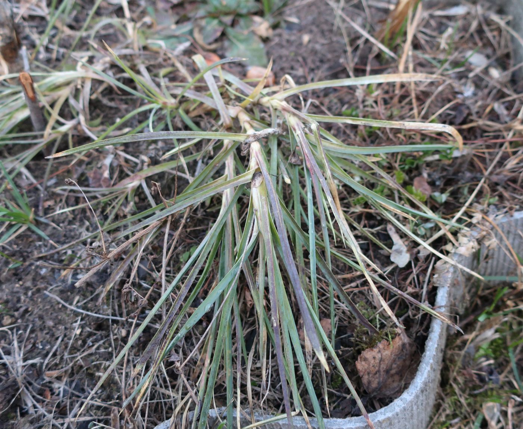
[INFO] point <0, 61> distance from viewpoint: 42.4 cm
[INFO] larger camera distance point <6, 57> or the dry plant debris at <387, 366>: Point <6, 57>
